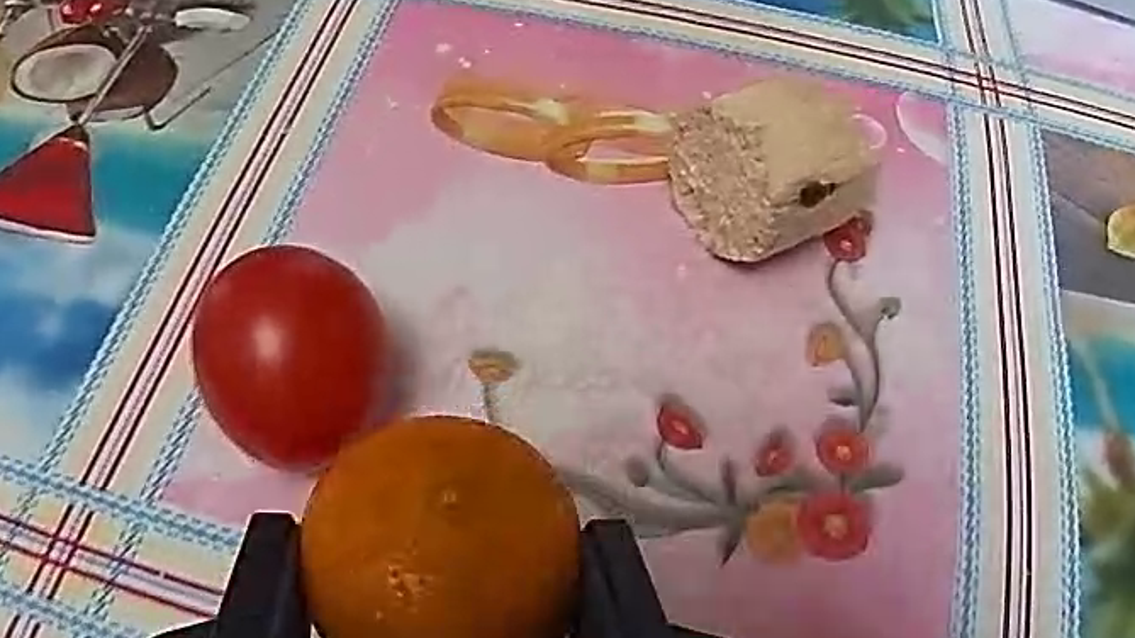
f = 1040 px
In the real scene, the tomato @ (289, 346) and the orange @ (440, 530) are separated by 46 millimeters, point to point.
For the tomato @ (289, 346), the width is 29 millimeters.
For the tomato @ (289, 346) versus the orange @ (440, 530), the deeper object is the tomato.
